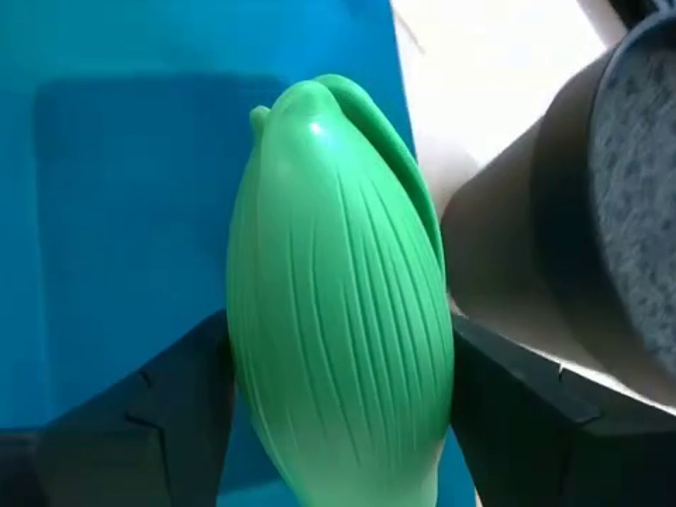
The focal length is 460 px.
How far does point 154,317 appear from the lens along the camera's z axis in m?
0.169

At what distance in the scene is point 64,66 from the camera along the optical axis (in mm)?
162

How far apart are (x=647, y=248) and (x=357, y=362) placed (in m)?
0.109

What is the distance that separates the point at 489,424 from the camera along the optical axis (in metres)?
0.084

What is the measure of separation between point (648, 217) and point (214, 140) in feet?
0.501

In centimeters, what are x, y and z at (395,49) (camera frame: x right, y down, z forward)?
(1.8, -6.4, 14.4)

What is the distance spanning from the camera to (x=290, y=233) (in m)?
0.076

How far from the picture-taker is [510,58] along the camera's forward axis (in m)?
0.249

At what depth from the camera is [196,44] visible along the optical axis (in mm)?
169

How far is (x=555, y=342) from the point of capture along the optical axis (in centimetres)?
15.8

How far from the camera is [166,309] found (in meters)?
0.171

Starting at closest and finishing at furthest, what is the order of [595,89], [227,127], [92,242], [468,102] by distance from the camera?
[595,89], [92,242], [227,127], [468,102]

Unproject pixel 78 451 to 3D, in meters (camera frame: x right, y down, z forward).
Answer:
(-0.023, 0.017, 0.038)

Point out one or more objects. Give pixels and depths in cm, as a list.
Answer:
- tupperware (137, 211): 17.0 cm

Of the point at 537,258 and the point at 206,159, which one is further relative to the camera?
the point at 206,159

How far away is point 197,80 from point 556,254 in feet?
0.483

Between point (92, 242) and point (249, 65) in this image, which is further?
point (249, 65)

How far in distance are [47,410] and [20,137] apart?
0.095 m
